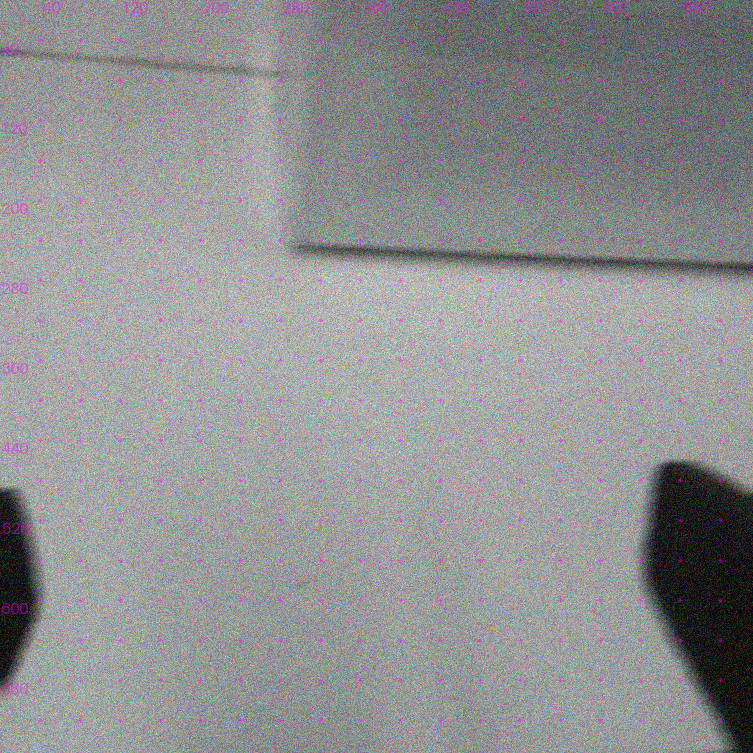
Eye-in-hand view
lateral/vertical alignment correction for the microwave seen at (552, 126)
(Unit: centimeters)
right: 11.4, then up: 3.3
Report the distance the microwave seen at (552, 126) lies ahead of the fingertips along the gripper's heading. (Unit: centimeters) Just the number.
32.1
